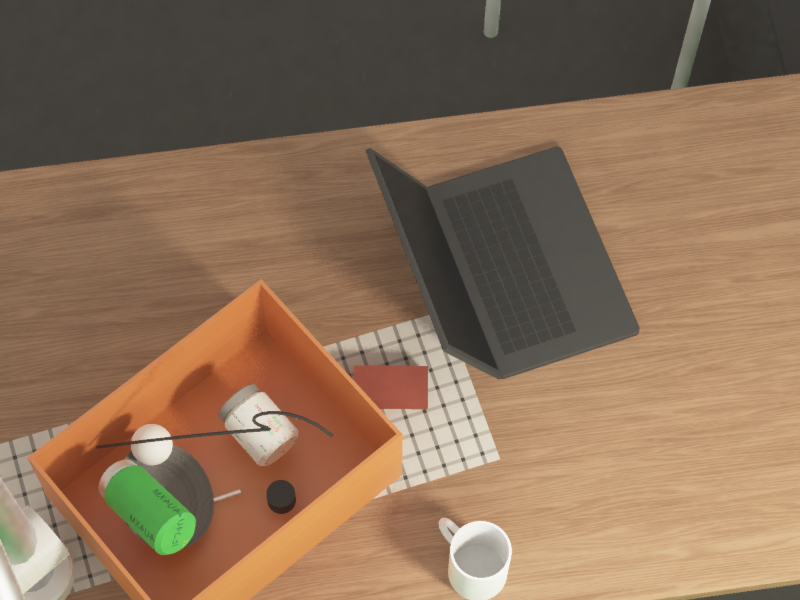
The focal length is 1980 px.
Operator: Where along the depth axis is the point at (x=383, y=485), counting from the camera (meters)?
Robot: The estimated depth of the point at (x=383, y=485) from the camera is 2.77 m.
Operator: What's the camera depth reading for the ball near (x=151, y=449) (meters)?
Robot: From where the picture was taken, the ball near (x=151, y=449) is about 2.68 m away.
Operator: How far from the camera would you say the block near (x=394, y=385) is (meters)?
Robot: The block near (x=394, y=385) sits 2.82 m from the camera.
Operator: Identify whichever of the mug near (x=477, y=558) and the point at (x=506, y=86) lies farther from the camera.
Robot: Of the two, the mug near (x=477, y=558) and the point at (x=506, y=86), the farther is the point at (x=506, y=86).
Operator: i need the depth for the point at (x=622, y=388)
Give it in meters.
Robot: The point at (x=622, y=388) sits 2.86 m from the camera.
